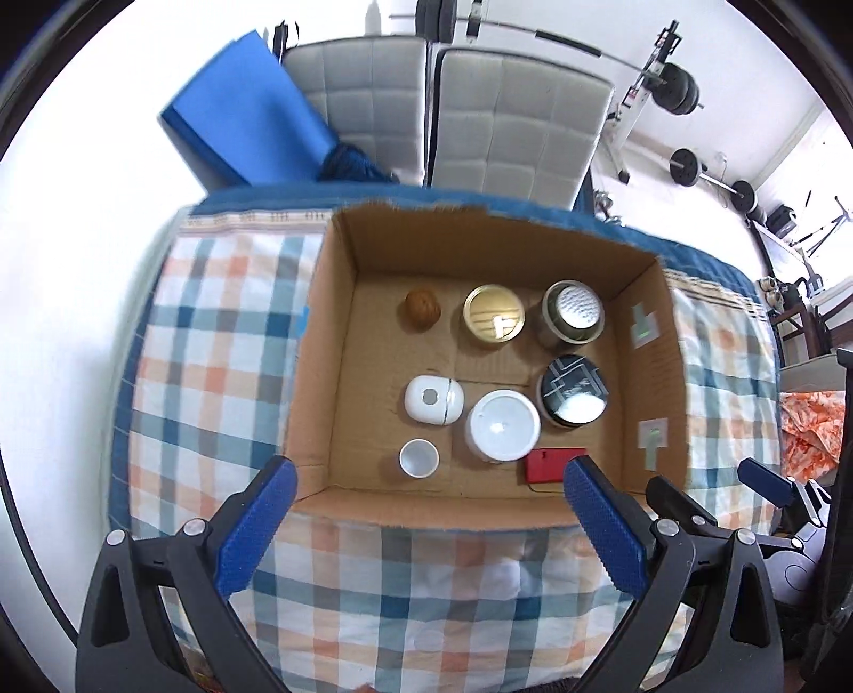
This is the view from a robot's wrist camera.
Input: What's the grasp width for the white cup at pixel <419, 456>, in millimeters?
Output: 34 millimeters
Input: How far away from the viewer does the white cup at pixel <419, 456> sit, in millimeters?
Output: 272 millimeters
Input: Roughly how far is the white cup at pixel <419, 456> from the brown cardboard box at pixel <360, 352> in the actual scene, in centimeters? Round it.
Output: 13 centimeters
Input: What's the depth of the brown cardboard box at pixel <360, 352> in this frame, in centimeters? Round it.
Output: 34 centimeters
